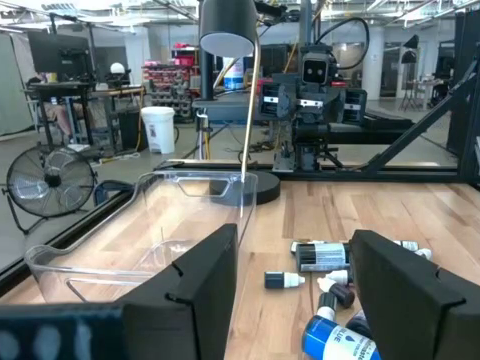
How far does the TCP still need to travel forward to reach the level of the blue bottle at <339, 339>, in inches? Just the number. Answer: 4.2
Does reaching the blue bottle at <339, 339> mean moving the hand left or right? Answer: right
In the image, to point at the blue bottle at <339, 339>, up or down for the end effector? Answer: down
